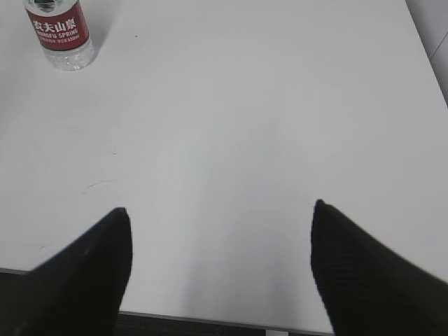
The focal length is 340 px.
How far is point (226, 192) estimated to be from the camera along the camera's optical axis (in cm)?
36.7

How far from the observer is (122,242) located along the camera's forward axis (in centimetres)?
10.8

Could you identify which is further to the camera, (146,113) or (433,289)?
(146,113)

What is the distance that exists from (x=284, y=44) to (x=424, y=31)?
0.263 meters

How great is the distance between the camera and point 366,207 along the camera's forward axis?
368 mm

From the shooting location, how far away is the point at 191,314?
0.298m

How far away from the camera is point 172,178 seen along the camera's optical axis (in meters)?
0.373

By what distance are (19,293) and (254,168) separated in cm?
32.7

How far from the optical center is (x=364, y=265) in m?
0.084

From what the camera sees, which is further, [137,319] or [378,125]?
[378,125]

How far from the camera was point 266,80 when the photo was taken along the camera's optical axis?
0.472 meters

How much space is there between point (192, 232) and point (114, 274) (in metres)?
0.242

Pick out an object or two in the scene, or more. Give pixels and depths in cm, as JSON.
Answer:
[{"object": "bottle", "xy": [61, 35], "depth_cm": 41.0}]

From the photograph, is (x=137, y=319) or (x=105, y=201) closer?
(x=137, y=319)

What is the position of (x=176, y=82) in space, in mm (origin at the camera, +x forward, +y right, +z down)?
(458, -65, -97)

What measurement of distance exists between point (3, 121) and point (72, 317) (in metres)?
0.404

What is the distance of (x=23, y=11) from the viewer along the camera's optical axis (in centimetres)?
52.4

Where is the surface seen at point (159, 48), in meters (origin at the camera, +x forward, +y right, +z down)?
(0.496, -0.095, -0.154)
